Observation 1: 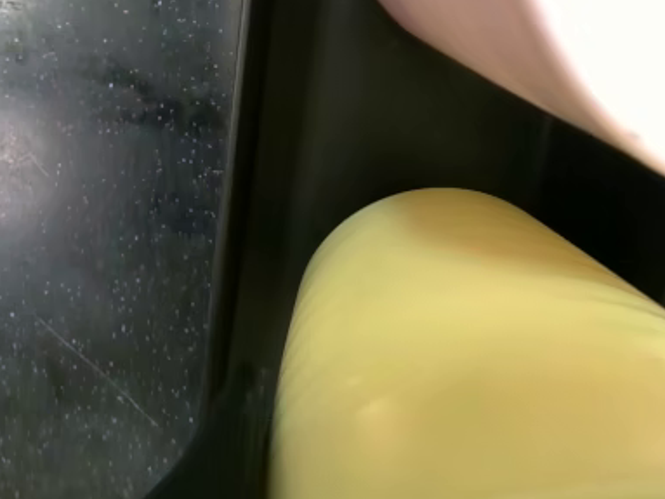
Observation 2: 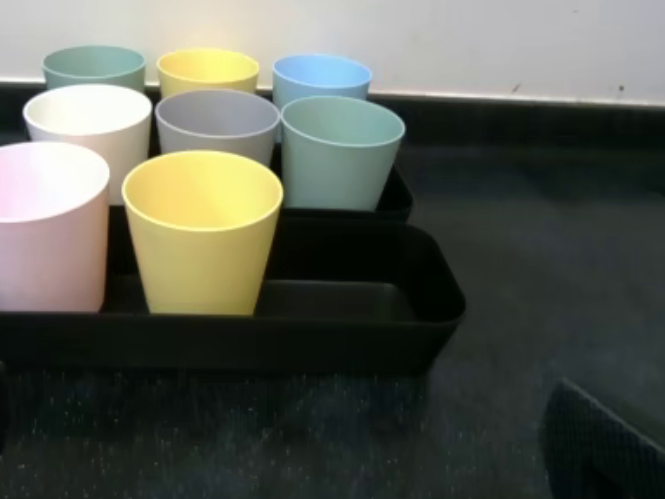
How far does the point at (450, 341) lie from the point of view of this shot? 13.1 inches
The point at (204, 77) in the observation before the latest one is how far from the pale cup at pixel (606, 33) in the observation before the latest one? 3.6 inches
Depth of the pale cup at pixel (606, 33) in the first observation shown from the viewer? 2.1 inches
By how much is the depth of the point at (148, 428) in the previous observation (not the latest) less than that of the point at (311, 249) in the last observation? 7.4 inches
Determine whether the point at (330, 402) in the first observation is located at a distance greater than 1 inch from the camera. yes
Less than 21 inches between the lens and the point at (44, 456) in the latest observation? yes
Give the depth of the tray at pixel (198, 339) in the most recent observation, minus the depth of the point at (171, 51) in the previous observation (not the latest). 5.8 inches
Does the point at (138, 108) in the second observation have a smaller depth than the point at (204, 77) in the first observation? no
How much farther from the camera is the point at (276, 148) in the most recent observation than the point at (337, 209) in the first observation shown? 8.6 inches
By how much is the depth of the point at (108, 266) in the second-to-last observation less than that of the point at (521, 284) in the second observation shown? 10.0 inches
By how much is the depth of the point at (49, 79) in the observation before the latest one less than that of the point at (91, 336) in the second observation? 5.5 inches
